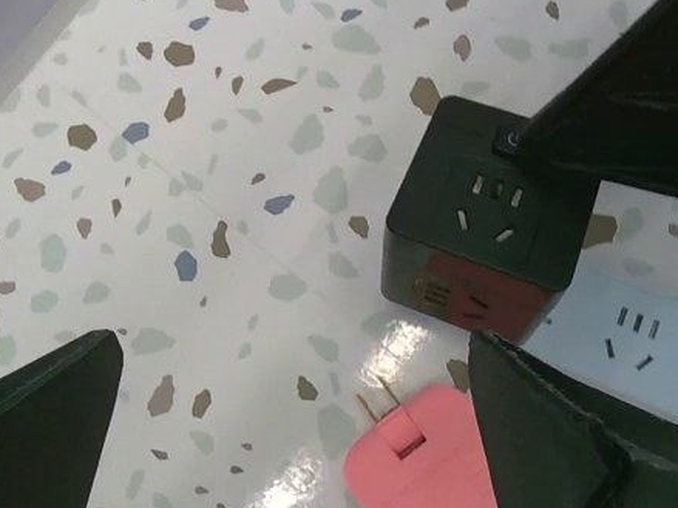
[request] which way from the pink adapter is the gripper in the image, left or right?
[reply] left
[request] Is the gripper to the right of the black cube socket?
[reply] no
[request] Looking at the frame, which way is the black cube socket from the pink adapter, up or down?
[reply] up
